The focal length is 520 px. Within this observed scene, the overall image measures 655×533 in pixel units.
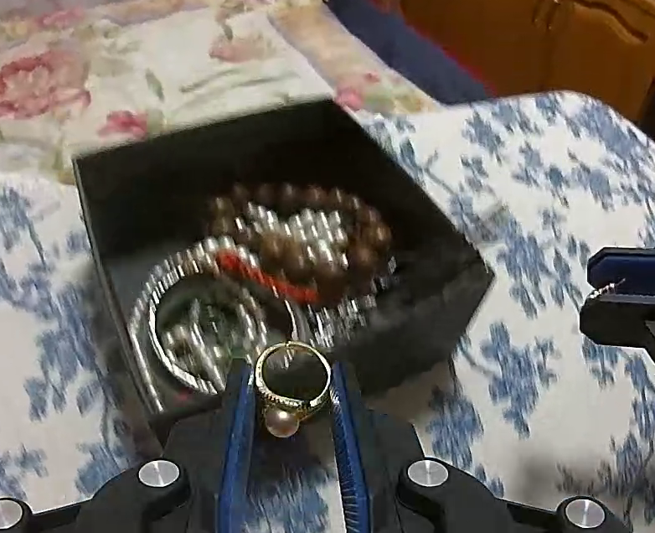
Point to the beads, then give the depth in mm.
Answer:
(302, 229), 239 mm

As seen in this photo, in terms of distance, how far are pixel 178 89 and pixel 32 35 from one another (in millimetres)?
495

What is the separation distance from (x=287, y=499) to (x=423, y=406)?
0.221 feet

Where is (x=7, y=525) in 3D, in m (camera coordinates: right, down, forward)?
(-0.048, 0.040, 0.060)

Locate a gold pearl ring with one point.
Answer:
[289, 390]

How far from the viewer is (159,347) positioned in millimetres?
185

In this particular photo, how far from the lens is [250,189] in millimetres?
253

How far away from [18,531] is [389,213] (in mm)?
194

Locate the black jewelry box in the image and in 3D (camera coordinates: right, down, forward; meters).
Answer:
(378, 338), at (0.016, 0.023, 0.162)

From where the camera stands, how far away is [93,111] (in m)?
0.790

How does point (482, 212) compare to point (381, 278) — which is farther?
point (482, 212)

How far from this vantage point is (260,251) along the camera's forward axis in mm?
223

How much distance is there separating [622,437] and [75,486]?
0.760 ft

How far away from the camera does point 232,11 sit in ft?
3.661

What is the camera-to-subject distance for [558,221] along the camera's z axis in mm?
290

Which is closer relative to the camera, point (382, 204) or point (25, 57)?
point (382, 204)

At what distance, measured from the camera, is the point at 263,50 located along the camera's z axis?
990 millimetres

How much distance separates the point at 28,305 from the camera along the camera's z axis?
8.31 inches

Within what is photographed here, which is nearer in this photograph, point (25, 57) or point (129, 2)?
point (25, 57)

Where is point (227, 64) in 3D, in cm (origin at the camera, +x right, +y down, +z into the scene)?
(-19.3, -39.6, 94.3)
